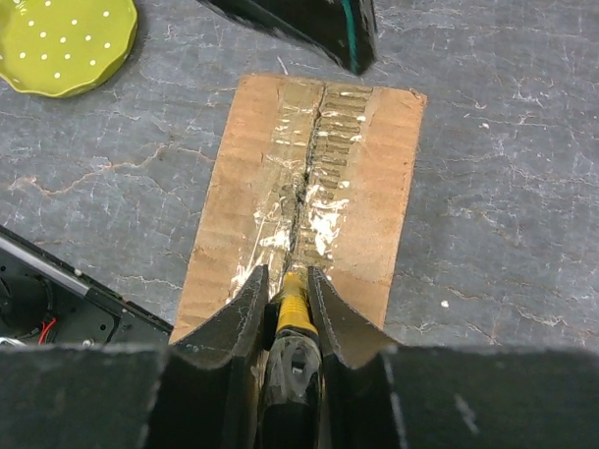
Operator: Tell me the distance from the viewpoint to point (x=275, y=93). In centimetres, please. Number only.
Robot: 21.4
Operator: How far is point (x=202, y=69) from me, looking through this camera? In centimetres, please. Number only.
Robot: 46.9
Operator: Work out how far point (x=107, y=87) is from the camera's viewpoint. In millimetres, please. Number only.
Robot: 474
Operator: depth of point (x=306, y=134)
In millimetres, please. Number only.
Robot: 208
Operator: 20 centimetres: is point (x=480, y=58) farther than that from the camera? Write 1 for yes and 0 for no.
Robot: 1
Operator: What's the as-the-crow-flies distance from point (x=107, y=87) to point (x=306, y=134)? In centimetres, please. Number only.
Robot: 38.2
